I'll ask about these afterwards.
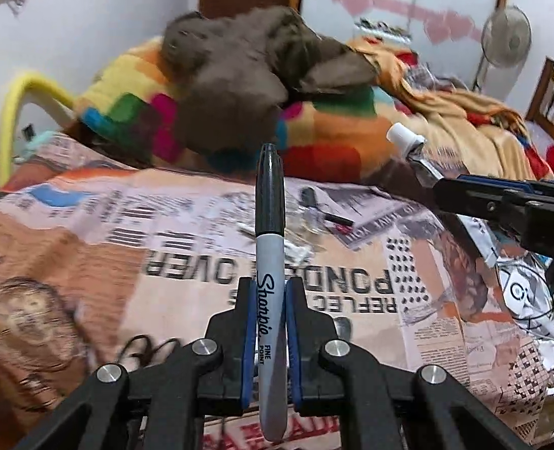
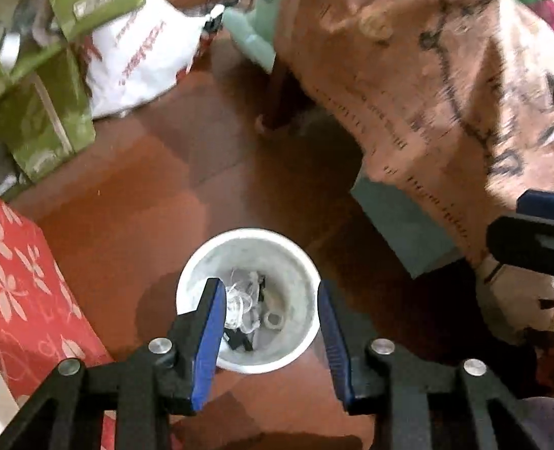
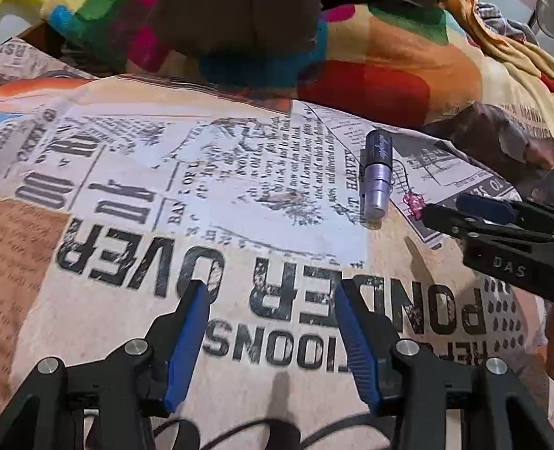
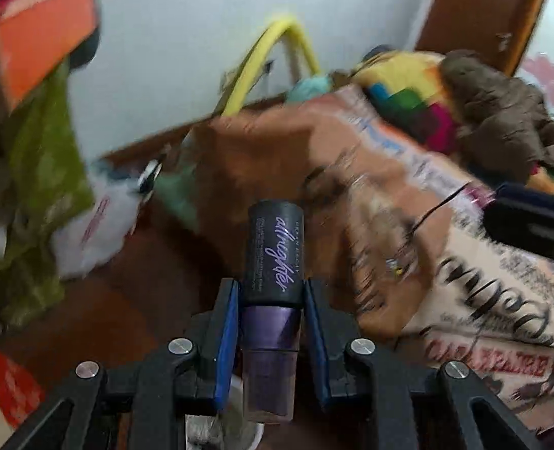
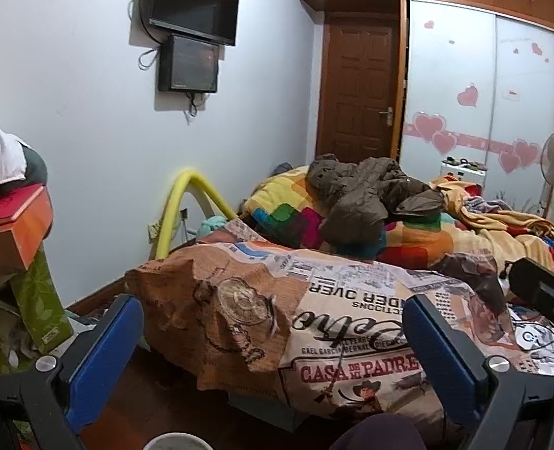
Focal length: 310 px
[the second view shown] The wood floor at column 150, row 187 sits 0.599 m from the camera.
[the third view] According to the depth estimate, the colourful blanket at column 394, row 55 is 0.348 m from the camera.
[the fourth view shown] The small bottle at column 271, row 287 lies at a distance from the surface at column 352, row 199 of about 0.322 m.
